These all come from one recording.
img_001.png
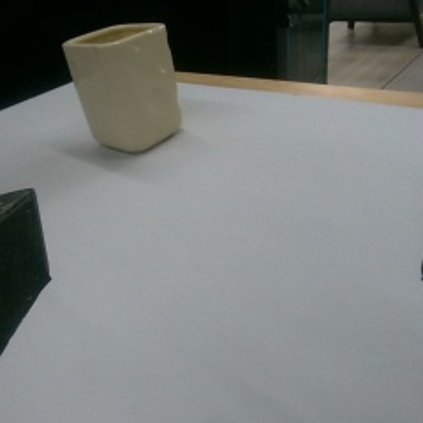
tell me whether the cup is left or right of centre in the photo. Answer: Left.
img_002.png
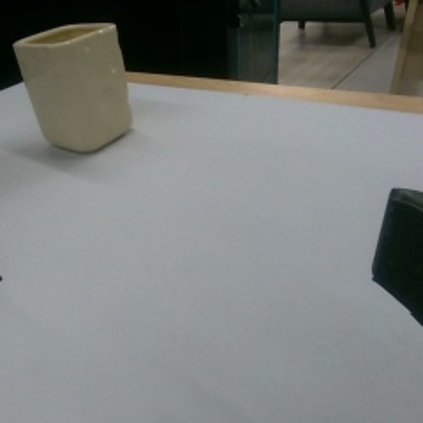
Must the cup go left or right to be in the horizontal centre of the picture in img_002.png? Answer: Right.
